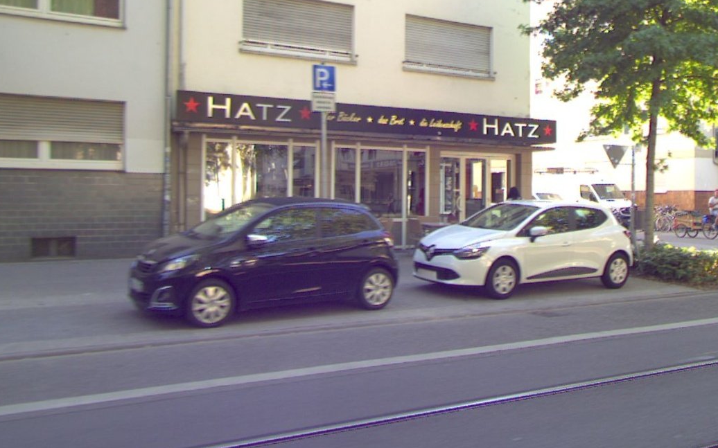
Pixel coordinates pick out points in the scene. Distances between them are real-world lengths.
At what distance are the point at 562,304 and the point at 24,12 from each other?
11.0 metres

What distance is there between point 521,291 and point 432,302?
1852 millimetres

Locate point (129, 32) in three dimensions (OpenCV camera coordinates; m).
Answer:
(-4.66, -3.76, 13.95)

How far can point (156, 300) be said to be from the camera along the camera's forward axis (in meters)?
8.13

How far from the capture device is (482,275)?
10250 mm

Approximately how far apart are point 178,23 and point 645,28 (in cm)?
922

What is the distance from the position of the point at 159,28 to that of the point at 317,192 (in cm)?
483

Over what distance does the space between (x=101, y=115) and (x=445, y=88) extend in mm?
8297

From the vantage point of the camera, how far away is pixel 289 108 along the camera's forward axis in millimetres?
14972

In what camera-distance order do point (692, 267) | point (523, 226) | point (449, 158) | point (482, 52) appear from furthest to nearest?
point (449, 158), point (482, 52), point (692, 267), point (523, 226)

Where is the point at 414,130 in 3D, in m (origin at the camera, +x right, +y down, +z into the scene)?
(1.41, -2.27, 17.12)

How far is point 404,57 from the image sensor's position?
55.6ft

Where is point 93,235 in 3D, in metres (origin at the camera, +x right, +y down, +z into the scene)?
(-5.24, 0.19, 13.86)

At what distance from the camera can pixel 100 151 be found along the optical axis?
46.2 feet

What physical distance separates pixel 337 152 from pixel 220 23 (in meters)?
8.05

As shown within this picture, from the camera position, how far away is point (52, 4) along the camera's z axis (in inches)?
536

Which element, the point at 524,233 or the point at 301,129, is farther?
the point at 301,129

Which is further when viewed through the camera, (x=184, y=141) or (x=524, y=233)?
(x=184, y=141)

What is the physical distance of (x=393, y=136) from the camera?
53.4 feet

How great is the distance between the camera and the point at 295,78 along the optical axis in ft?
51.0

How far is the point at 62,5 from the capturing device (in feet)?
44.8

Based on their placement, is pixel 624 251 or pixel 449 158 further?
pixel 449 158

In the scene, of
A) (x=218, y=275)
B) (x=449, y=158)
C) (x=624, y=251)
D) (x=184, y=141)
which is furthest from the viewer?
(x=449, y=158)
